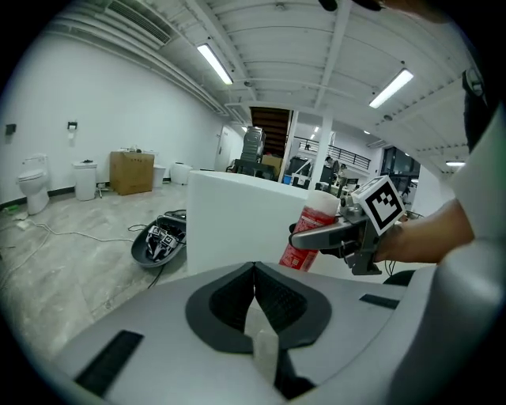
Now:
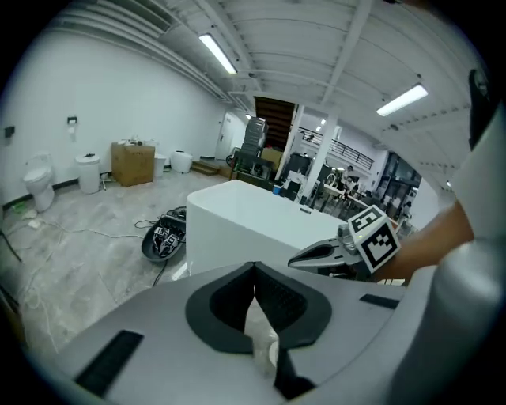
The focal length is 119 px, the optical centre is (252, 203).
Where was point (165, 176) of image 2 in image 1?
[164, 186]
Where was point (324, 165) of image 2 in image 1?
[325, 166]
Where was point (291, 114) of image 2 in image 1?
[286, 123]
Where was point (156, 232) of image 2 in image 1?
[151, 232]
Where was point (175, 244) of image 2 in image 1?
[173, 245]
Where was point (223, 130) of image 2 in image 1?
[221, 144]
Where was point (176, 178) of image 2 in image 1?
[176, 188]
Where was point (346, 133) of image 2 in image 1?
[340, 137]
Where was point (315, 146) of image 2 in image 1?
[313, 153]
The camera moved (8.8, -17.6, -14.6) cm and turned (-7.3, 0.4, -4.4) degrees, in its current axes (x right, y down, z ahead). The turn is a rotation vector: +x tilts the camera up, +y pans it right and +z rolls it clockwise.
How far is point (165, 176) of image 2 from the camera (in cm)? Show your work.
Match in image 1: (164, 186)
Lens distortion: too large to triangulate
Depth ≈ 234.0 cm
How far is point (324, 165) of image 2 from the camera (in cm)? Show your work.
Match in image 1: (325, 166)
Lens distortion: too large to triangulate
Depth ≈ 294.3 cm
